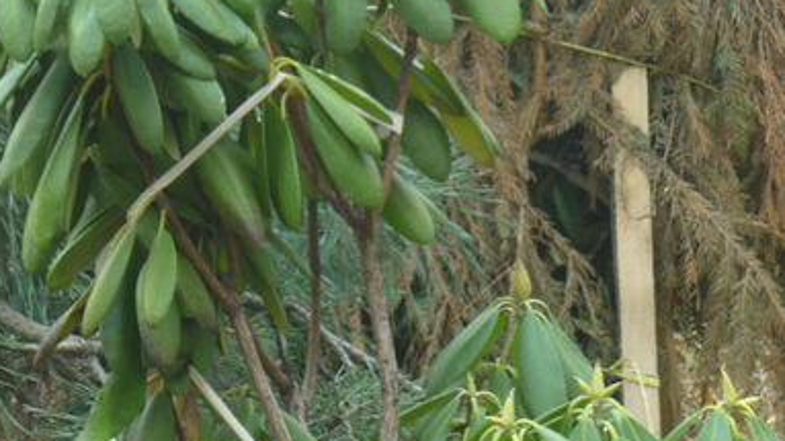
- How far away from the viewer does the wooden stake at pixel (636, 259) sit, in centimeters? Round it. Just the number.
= 354
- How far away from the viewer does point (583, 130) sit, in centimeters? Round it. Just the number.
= 366
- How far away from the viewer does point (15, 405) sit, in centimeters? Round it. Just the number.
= 311
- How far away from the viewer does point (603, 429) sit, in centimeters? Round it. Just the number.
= 257
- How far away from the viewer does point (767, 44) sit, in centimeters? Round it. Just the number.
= 361
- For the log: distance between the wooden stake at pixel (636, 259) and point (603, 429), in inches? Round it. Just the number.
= 39
